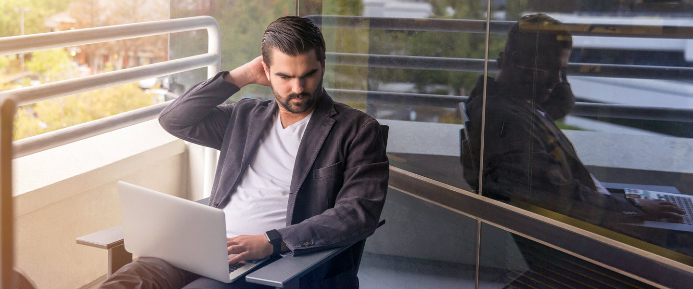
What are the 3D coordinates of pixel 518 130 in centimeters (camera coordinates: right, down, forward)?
(62, -5, 188)

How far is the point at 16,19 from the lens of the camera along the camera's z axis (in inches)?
822

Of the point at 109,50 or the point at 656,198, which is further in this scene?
the point at 109,50

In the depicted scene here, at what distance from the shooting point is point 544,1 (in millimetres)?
1695

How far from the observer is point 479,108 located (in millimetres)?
2010

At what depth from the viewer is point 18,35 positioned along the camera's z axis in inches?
68.7

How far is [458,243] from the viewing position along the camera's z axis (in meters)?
2.27

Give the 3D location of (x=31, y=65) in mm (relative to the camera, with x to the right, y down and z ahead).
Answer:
(-11603, -2912, 19188)

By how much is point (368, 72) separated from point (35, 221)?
1.59 m

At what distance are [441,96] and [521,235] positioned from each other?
24.9 inches

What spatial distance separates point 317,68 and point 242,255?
0.72m

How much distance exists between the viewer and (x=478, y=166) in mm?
2053

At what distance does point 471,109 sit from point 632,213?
0.68 metres

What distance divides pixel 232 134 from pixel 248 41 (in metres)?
1.65

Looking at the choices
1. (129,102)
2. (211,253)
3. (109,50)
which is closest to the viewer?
(211,253)

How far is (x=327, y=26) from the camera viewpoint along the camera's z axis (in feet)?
9.54

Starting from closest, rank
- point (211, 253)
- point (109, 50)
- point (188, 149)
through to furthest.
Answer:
point (211, 253)
point (188, 149)
point (109, 50)

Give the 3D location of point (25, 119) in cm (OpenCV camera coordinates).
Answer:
(-1095, -86, 1778)

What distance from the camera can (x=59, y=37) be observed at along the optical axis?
6.16 ft

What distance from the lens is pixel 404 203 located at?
254 cm

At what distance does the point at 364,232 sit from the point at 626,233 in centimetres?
81

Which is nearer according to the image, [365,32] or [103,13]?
[365,32]
